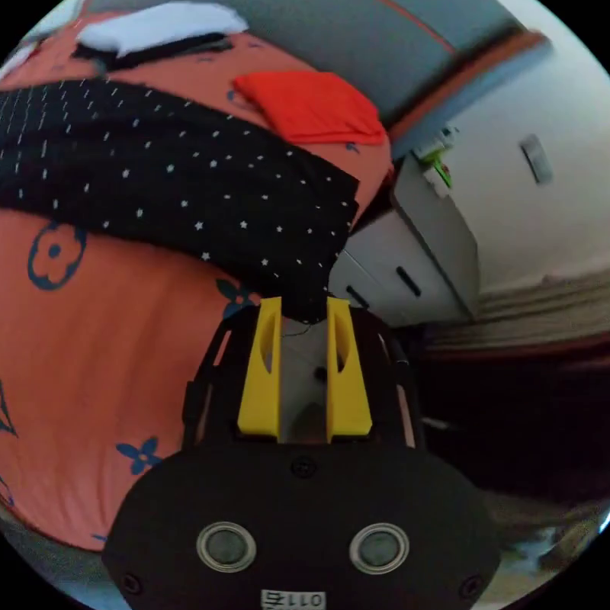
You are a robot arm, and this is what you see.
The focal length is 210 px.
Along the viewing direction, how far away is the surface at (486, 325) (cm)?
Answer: 86.3
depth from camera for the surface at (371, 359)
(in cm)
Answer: 8.2
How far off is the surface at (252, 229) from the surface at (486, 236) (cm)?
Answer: 106.8
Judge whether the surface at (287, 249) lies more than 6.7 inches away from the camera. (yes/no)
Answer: Yes.
